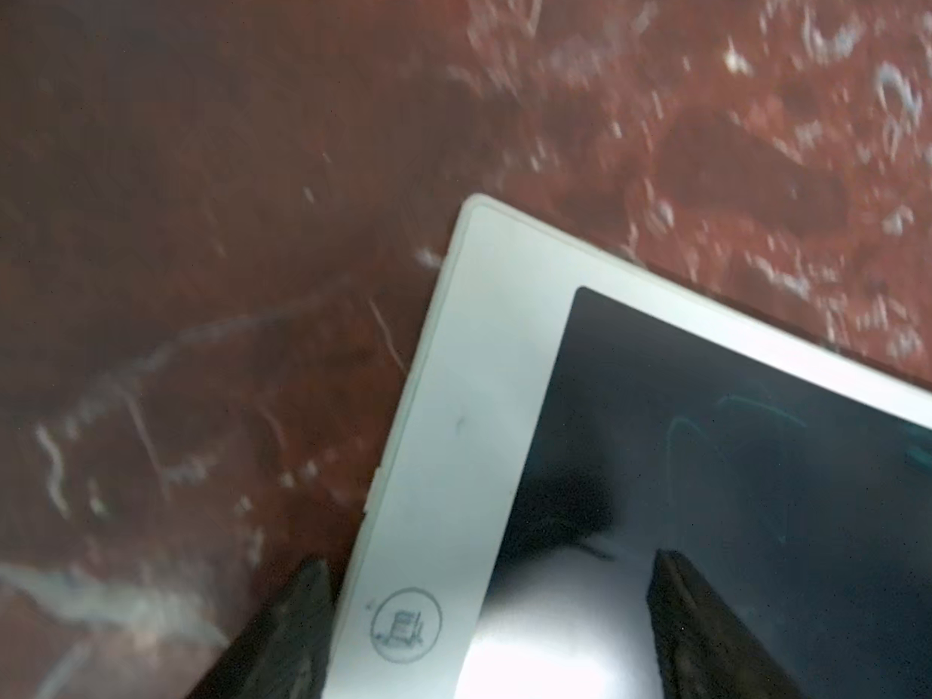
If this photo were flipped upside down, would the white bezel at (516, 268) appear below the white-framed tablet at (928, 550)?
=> yes
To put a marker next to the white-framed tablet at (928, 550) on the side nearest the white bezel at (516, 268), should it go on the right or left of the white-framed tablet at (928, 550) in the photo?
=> left
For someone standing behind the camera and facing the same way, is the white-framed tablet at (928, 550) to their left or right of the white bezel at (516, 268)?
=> right
